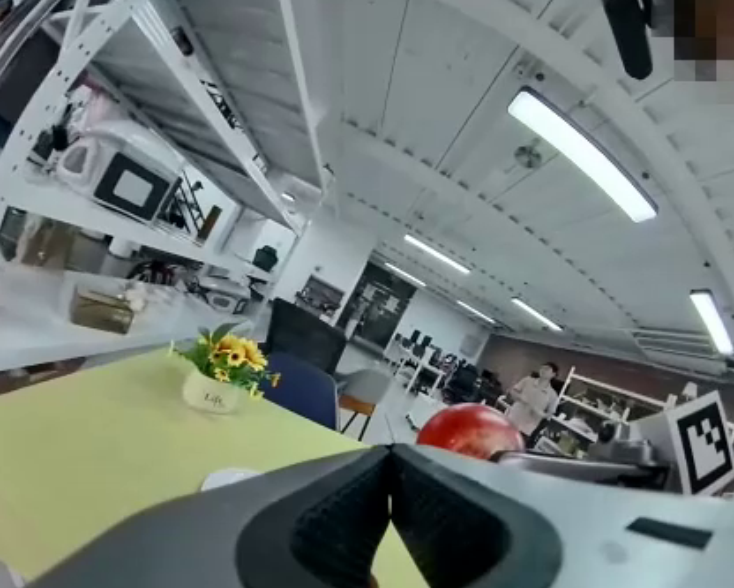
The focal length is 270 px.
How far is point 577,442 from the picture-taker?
9.357 feet

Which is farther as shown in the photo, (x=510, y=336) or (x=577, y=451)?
(x=510, y=336)

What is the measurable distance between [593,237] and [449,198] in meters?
1.58

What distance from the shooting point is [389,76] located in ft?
6.10

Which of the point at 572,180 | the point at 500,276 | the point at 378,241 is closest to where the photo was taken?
the point at 572,180

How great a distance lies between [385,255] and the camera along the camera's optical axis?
485.9cm

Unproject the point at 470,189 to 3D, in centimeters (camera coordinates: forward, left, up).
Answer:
(275.0, -112.7, 116.7)

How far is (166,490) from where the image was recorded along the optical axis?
269 mm

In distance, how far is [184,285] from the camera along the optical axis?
5.775 feet

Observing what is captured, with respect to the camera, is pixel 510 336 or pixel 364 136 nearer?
pixel 364 136

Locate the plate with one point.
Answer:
[230,479]

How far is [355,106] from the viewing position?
241.3 cm

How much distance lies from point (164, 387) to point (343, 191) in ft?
15.01

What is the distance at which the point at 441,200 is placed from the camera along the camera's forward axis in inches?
127.94

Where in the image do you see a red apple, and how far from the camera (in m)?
(471, 433), 0.153 m

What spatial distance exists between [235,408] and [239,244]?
6.042ft

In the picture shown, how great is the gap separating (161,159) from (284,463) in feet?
3.01

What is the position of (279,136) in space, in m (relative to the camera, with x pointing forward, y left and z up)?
(1.560, 0.562, 1.010)

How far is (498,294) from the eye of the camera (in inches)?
172.21
